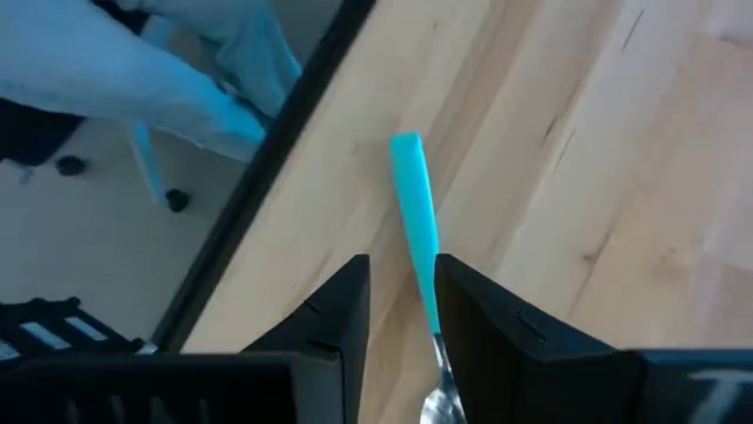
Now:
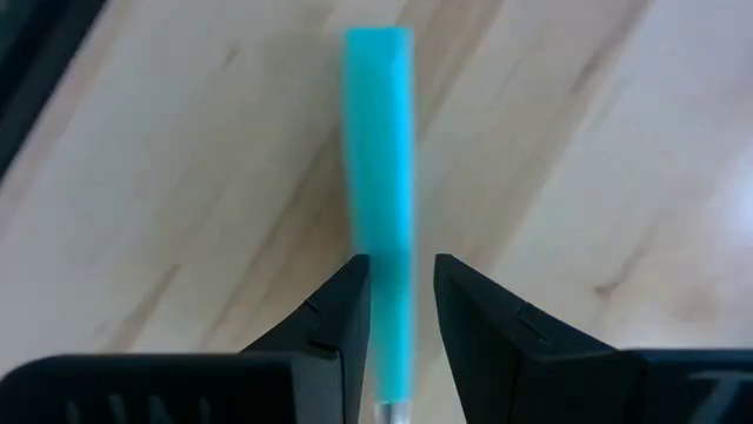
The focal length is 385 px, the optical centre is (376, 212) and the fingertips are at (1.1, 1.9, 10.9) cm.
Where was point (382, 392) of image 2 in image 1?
[431, 326]
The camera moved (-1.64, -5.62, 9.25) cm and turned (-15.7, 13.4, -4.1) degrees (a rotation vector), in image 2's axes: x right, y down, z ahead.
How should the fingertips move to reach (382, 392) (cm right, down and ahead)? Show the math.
Same point in image 1: (431, 326)
Lens distortion: small
With the camera's turn undone = (431, 326) rotated by (15.7, -13.4, 4.1) degrees = (335, 217)
Shift in y = 217 - 392 = -175 px
Pixels from centre = 217 - 212 = 5 px
Depth = (focal length · move down - pixels from centre · move ahead) / shift = (385 · (-5.62) - 5 · 9.25) / (-175) = (-2163.7 - 46.25) / (-175) = -2209.95 / (-175) = 12.6 cm
Right of the camera = (x - centre x) · depth / focal length = (382 - 376) · 12.6 / 385 = 0.2 cm
Down from the camera = (y - centre y) · depth / focal length = (392 - 212) · 12.6 / 385 = 5.9 cm
From the fingertips = (right, down, depth) - fingertips = (0.2, 5.9, 12.6) - (1.1, 1.9, 10.9) = (-0.9, 4.0, 1.7) cm
Between the fingers? no
